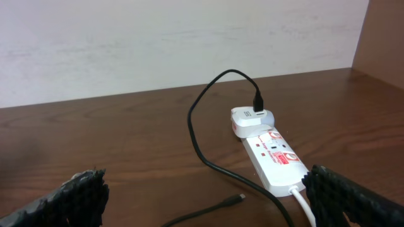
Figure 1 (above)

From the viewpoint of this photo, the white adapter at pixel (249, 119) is 342 millimetres away.
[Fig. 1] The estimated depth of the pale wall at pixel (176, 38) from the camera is 555 millimetres.
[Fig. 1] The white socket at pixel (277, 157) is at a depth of 303 millimetres.
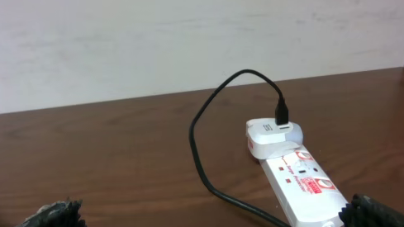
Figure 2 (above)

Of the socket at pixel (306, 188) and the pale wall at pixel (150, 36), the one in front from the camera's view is the socket.
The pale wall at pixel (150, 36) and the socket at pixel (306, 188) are 428 millimetres apart.
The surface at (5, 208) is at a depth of 343 millimetres.
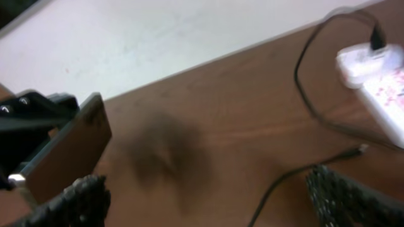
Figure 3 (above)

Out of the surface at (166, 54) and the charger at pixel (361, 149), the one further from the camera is the surface at (166, 54).
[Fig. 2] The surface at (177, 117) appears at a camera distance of 523 millimetres.
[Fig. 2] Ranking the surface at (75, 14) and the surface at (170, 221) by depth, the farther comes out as the surface at (75, 14).
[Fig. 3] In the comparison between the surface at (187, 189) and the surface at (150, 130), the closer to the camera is the surface at (187, 189).
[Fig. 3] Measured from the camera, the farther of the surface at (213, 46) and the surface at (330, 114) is the surface at (213, 46).
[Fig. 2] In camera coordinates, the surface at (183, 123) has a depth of 501 millimetres.
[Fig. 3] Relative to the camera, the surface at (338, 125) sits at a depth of 305 millimetres.
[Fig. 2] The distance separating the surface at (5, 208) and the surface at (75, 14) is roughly 367 millimetres.
